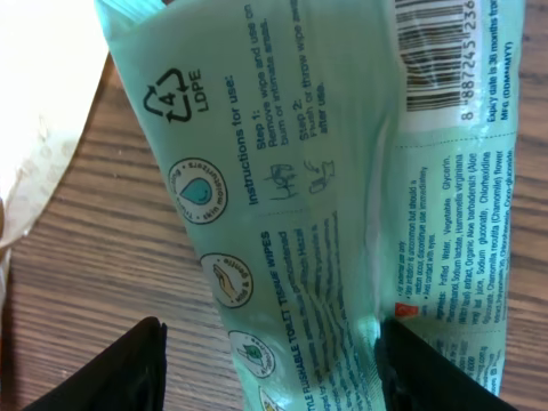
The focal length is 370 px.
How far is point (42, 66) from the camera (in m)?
0.094
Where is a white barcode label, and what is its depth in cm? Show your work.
Pixel: (438, 23)
Opposite edges: (404, 65), (479, 62)
Size in pixels = sqrt((479 - 404)**2 + (65 - 62)**2) = 75 px
Actual size ~ 1.4 cm
Distance = focal length * actual size / size in pixels = 370 * 1.4 / 75 = 6.9 cm
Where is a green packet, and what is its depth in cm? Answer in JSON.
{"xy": [327, 112], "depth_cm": 7.4}
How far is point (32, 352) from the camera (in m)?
0.138
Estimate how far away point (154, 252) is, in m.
0.115
